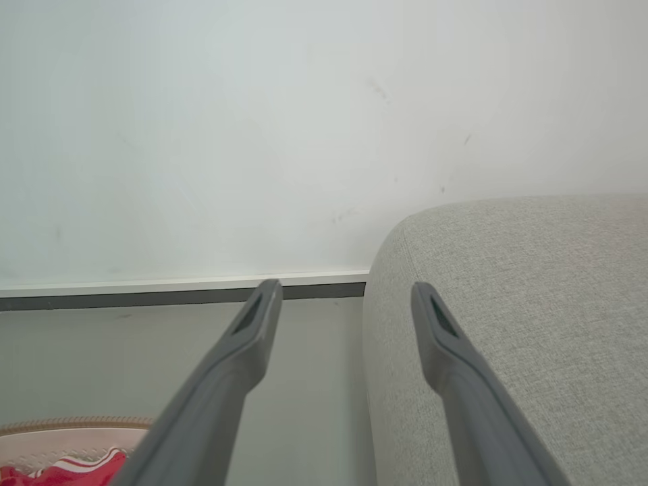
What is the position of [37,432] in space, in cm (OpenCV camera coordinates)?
(-34.5, 22.6, 38.3)

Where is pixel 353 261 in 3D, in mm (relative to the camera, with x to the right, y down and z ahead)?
(62, 40, 710)

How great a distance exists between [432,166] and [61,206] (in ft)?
2.31

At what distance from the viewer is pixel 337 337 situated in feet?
2.18

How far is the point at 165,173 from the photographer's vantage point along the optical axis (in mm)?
619

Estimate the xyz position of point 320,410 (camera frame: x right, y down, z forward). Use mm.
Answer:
(-7, 280, 531)

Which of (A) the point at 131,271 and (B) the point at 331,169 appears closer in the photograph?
(B) the point at 331,169

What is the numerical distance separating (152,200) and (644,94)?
88.9 centimetres

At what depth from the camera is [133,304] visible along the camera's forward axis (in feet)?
2.54

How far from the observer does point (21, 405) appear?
572 mm

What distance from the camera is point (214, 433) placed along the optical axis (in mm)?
64

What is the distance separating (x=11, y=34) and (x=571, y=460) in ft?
2.65

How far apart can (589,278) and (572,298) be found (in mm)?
28

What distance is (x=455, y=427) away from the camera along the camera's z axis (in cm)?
6.7

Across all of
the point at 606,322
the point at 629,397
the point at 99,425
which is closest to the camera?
the point at 629,397

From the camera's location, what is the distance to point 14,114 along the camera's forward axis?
570 millimetres

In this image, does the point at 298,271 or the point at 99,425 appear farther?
the point at 298,271

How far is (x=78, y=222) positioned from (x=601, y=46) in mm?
971

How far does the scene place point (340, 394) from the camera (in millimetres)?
553

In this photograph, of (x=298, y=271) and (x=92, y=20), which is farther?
(x=298, y=271)

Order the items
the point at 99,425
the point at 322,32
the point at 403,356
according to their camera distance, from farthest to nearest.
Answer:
1. the point at 322,32
2. the point at 99,425
3. the point at 403,356

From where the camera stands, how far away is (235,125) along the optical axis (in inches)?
22.50

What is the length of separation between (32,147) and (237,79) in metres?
0.39
